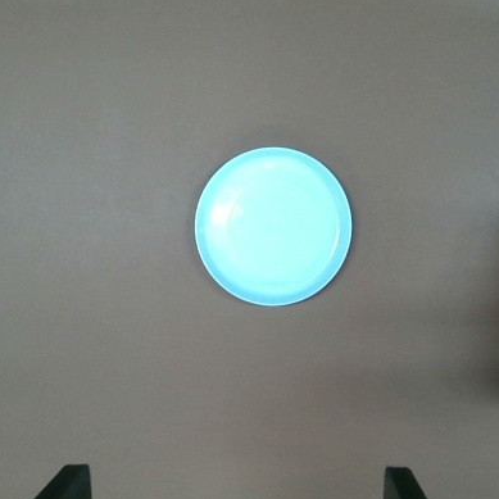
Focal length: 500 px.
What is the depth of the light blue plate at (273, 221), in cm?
59.3
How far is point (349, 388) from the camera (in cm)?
62.6
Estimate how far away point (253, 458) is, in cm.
64.1
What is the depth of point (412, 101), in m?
0.58
